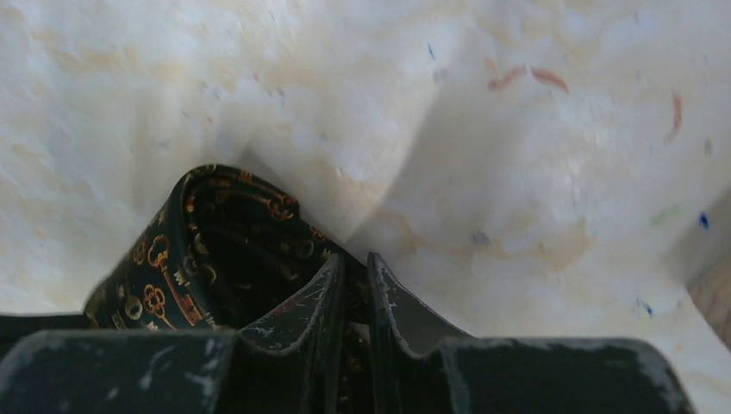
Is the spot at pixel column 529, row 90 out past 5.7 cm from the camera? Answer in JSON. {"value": true}
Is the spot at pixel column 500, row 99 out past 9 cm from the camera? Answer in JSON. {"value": true}
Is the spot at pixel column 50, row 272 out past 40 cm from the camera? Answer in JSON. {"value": false}
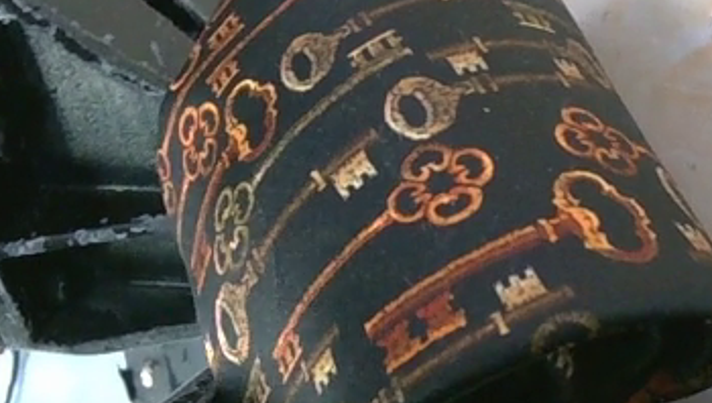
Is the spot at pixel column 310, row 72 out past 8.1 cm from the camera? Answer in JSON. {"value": true}
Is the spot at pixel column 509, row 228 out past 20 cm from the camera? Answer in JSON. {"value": false}
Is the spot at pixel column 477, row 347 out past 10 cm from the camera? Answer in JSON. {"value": false}
